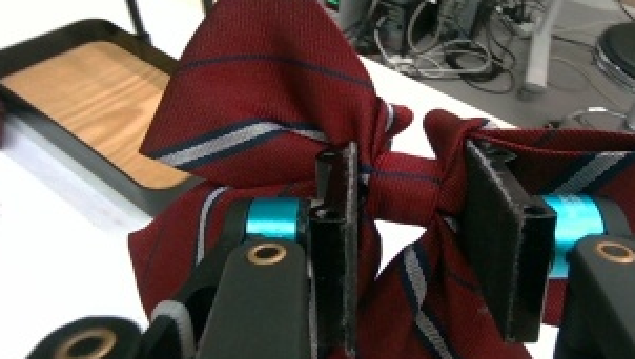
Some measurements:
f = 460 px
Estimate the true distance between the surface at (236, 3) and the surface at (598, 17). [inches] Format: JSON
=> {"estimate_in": 92.5}
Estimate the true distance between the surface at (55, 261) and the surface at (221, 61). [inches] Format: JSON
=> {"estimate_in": 8.9}
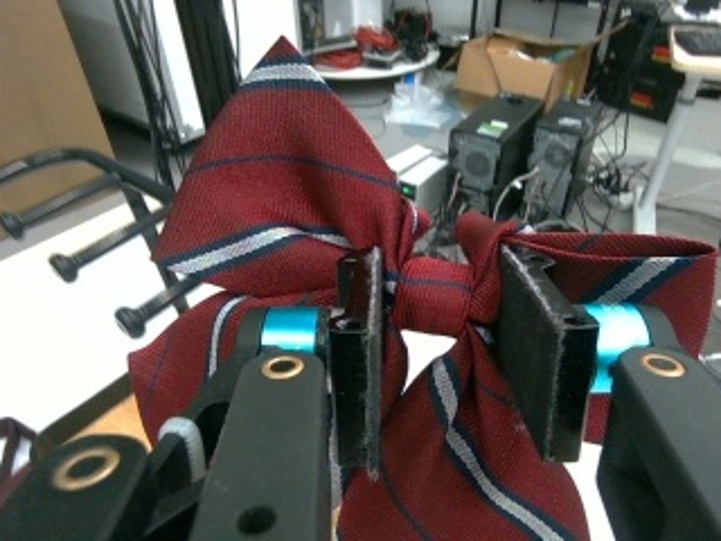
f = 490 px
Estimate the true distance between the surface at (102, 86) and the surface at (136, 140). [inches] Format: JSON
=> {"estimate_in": 9.3}
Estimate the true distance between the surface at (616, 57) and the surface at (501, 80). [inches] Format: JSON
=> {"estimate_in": 23.5}
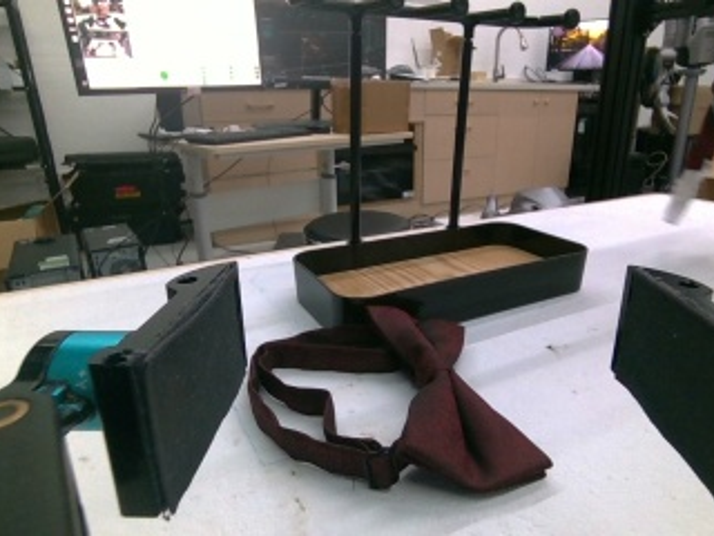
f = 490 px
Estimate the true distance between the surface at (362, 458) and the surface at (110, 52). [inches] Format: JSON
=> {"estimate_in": 63.7}
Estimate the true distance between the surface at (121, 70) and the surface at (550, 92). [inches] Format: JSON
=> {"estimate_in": 105.8}
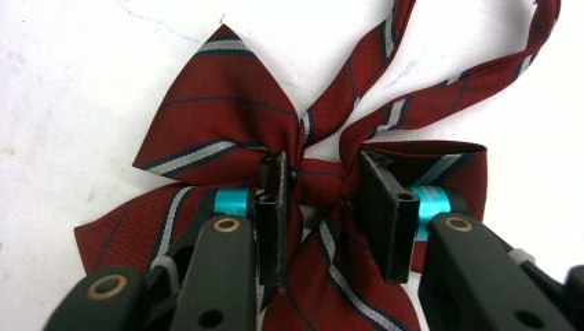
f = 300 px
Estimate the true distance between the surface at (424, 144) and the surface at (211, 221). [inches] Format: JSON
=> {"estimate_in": 2.6}
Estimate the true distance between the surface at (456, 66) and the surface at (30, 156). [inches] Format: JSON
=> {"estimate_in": 6.6}
